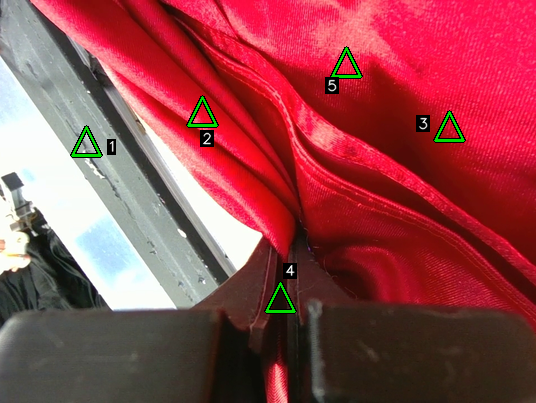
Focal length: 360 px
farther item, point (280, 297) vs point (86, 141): point (86, 141)
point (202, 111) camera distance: 12.8 centimetres
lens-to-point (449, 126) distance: 8.6 centimetres
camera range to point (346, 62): 9.9 centimetres
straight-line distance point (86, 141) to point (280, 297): 24.9 centimetres
